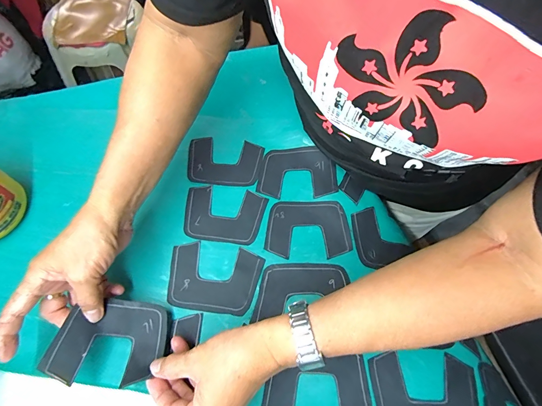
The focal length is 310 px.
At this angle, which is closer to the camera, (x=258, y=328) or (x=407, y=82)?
(x=407, y=82)

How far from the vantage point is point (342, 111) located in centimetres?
24.2

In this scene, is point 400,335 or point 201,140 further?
point 201,140

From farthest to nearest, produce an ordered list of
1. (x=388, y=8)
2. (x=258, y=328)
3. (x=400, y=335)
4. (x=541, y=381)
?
(x=541, y=381) → (x=258, y=328) → (x=400, y=335) → (x=388, y=8)

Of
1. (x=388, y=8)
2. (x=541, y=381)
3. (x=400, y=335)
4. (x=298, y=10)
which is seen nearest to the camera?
(x=388, y=8)

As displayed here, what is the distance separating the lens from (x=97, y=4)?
0.893 metres

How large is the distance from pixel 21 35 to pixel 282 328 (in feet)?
5.888

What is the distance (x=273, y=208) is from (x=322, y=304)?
0.559 feet

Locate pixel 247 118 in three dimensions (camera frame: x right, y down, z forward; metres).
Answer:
(-0.036, -0.130, 0.480)

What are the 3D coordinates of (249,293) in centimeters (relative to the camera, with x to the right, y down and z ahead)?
(-2.5, 10.4, 35.9)

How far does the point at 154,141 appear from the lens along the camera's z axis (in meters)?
0.314

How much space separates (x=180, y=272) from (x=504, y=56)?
0.344 m

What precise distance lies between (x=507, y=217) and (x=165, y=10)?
0.328 meters

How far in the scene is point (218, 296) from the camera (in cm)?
35.8

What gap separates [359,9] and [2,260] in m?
0.453

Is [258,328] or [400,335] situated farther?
[258,328]

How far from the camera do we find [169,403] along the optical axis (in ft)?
0.913

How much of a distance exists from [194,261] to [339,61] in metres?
0.273

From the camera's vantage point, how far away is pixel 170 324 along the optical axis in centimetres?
33.9

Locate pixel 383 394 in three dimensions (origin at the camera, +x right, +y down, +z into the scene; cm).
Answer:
(11.0, 18.8, 30.7)

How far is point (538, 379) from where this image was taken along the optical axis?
0.556 m

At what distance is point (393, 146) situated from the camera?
25.2 cm

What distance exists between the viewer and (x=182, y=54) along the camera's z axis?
310mm
